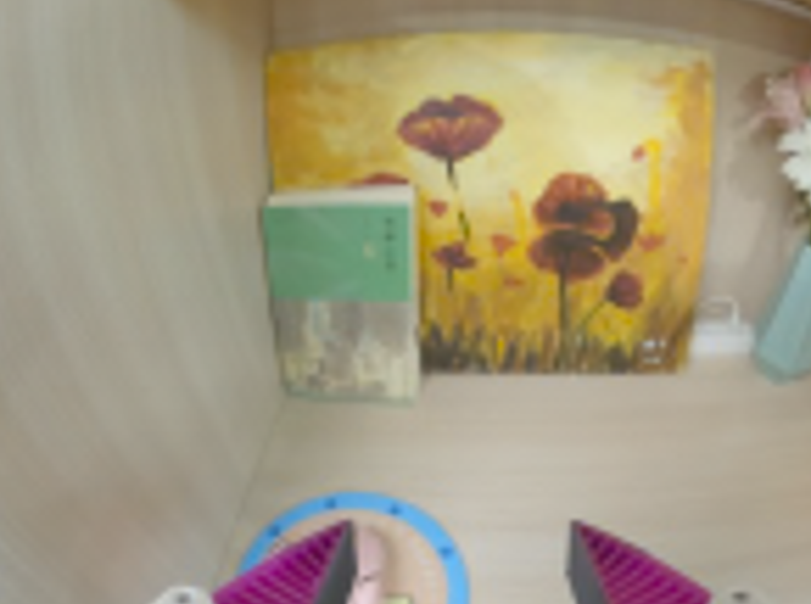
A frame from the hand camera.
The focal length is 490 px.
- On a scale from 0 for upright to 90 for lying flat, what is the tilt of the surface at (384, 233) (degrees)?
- 12°.
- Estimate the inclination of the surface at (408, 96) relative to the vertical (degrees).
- 12°.
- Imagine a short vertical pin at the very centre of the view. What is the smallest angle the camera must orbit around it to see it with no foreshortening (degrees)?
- 33°.
